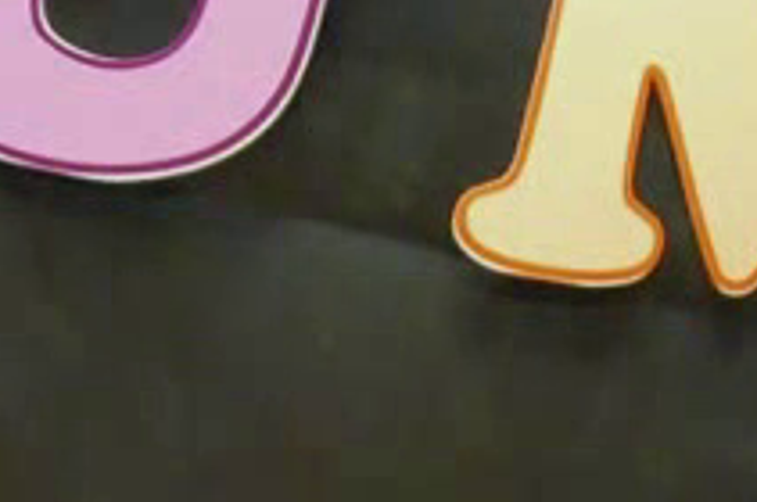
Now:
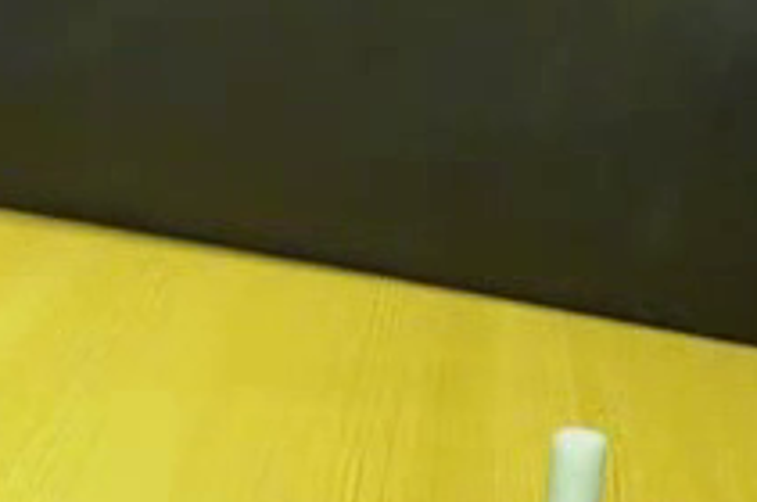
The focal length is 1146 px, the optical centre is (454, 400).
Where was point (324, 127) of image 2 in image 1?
out of view
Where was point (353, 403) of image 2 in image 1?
out of view
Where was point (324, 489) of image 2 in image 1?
out of view
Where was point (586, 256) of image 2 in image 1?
out of view
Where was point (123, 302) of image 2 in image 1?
out of view
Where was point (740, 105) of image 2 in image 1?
out of view
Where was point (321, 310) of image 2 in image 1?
out of view
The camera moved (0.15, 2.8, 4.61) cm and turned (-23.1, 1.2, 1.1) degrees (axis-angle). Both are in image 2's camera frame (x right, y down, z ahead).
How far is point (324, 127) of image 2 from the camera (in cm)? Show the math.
Same point in image 1: out of view, so can't triangulate
Depth by eye: about 62.5 cm
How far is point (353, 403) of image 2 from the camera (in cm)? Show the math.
Same point in image 1: out of view, so can't triangulate
Depth by eye: about 57.1 cm
